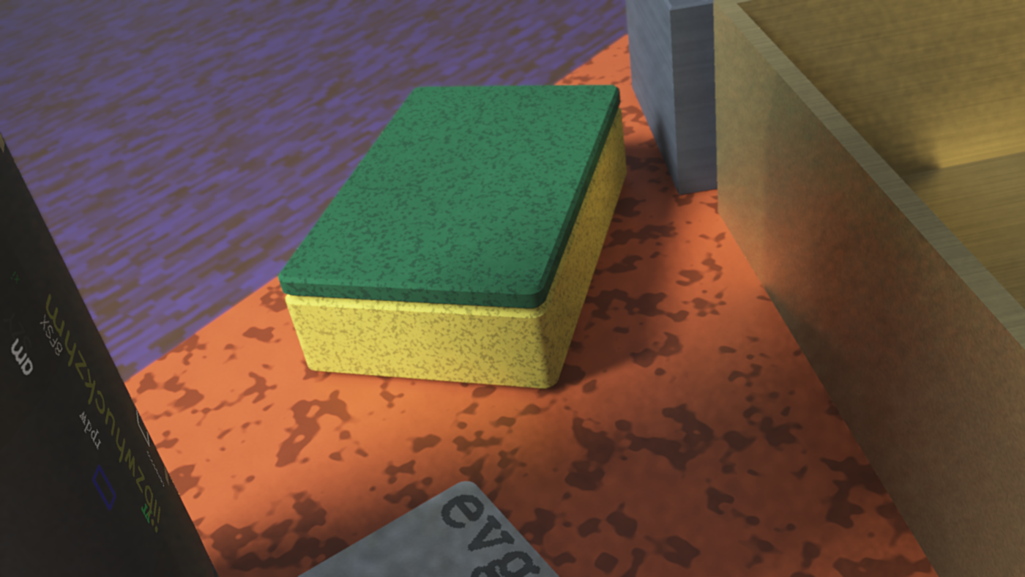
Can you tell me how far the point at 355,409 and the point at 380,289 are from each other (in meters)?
0.034

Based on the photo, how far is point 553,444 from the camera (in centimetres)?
23.9

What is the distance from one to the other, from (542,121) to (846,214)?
0.384 ft

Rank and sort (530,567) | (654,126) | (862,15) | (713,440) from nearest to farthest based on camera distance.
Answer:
1. (530,567)
2. (713,440)
3. (862,15)
4. (654,126)

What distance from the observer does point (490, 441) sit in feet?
0.795

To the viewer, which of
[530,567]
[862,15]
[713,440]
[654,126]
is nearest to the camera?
[530,567]

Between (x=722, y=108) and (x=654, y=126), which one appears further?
(x=654, y=126)

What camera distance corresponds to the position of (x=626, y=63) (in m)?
0.400

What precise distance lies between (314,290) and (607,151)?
0.325 feet

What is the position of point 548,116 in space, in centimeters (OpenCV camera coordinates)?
(1.1, -5.2, 30.2)

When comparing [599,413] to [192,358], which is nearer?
[599,413]

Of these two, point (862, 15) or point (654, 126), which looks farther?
point (654, 126)

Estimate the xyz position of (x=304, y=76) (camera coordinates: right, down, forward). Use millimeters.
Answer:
(-450, -459, 2188)

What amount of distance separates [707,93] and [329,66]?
2.018 metres

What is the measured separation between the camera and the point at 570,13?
7.426ft

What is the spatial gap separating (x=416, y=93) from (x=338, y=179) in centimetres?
150.2

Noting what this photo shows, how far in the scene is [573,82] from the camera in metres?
0.393

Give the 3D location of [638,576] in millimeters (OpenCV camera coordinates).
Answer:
(26, 59, 205)

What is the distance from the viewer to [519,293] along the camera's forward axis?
0.771 feet

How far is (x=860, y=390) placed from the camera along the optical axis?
217mm

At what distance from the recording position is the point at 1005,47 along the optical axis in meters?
0.283

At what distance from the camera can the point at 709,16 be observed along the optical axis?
28.3 cm

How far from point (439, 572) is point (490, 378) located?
57 mm
